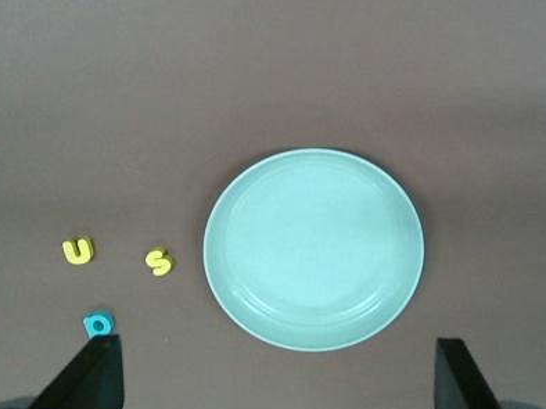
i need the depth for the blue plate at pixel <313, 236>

0.498 meters

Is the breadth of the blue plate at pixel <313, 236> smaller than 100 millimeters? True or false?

False

